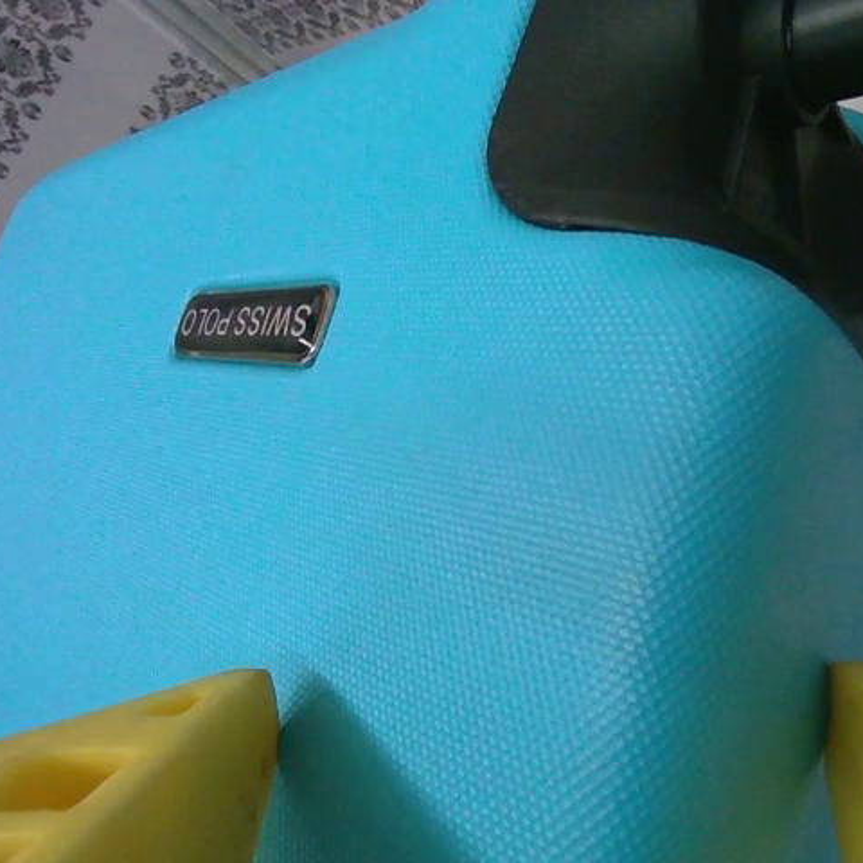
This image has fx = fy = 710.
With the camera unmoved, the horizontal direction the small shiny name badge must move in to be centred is right.
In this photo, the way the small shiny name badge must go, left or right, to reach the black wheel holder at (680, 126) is right.
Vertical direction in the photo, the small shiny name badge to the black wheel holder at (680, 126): up.
